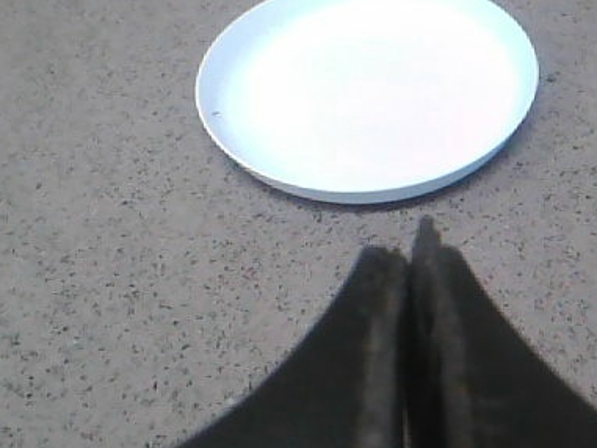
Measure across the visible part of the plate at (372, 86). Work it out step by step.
Real span ≈ 18.2 cm
Opposite edges: (196, 88), (535, 88)
Apparent span = 535 − 196 = 339 px
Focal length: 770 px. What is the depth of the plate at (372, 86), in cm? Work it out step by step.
Distance from the camera = focal length × real span / apparent span = 770 × 18.2 / 339 = 41.3 cm
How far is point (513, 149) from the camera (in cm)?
40.0
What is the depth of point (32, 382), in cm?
31.2
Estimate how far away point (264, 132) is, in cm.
41.4
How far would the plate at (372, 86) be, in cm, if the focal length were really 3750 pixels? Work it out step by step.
Distance from the camera = focal length × real span / apparent span = 3750 × 18.2 / 339 = 201.3 cm
